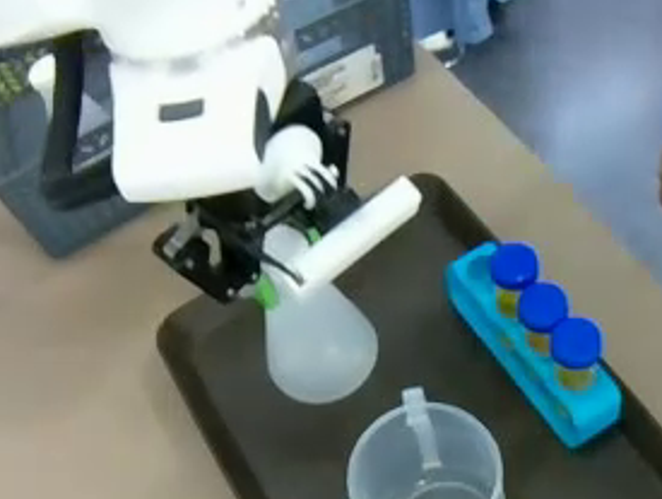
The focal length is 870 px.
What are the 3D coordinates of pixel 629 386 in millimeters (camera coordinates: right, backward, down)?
(228, -640, 104)

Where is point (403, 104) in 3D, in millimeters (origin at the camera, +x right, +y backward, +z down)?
(70, -879, -146)

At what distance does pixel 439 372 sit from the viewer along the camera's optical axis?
68.2cm

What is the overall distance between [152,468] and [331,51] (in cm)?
41.3

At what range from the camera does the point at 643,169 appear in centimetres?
192.4

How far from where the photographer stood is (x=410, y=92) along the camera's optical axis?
889 mm

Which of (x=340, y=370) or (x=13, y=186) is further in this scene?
(x=13, y=186)

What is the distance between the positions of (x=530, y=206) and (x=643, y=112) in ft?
4.670

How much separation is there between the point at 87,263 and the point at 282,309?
34.1 cm

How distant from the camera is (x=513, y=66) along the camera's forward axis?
2208 mm

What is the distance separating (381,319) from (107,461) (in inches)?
10.31

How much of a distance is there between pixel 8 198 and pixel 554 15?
1.867m

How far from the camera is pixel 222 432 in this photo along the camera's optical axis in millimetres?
689

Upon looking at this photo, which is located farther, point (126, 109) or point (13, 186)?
point (13, 186)

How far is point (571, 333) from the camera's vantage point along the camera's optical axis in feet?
1.798

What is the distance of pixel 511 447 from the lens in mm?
630

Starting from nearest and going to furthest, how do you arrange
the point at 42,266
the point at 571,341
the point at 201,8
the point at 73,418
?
the point at 201,8, the point at 571,341, the point at 73,418, the point at 42,266

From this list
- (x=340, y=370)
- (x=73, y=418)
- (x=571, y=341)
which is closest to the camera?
(x=571, y=341)

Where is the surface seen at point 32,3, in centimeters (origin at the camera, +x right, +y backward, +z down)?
(-13.0, -35.3, -10.5)

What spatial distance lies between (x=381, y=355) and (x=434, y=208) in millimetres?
152

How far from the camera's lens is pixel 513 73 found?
7.172 feet

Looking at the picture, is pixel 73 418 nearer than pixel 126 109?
No

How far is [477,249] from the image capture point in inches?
26.87
